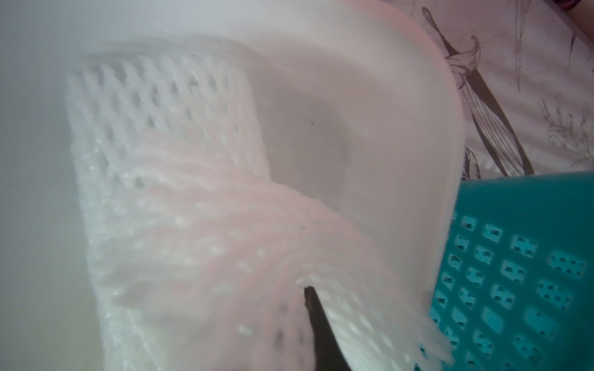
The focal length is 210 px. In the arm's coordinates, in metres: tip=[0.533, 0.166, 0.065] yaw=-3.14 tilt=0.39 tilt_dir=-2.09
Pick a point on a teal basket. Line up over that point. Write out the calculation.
Teal basket: pixel (512, 311)
Where the gripper would land: (280, 256)
Error right in the picture ~ 0.080 m
Error up in the picture ~ 0.007 m (measured parallel to the ground, though from here the point appears below the landing spot)
Picture right, in the arm's axes = (cos(yaw), sin(yaw)) = (cos(-3.14), sin(-3.14)) = (-1.000, -0.002)
Picture up, in the arm's axes = (-sin(yaw), cos(yaw)) = (0.002, -1.000)
Move = error right * picture right + error up * picture up = 0.080 * (-1.000, -0.002) + 0.007 * (0.002, -1.000) = (-0.080, -0.007) m
Target = tip + move = (0.533, 0.166) + (-0.080, -0.007) = (0.453, 0.159) m
Length of the move = sqrt((-0.080)**2 + (-0.007)**2) = 0.080 m
Lined up to begin with (within 0.02 m)? 0.080 >= 0.02, so no
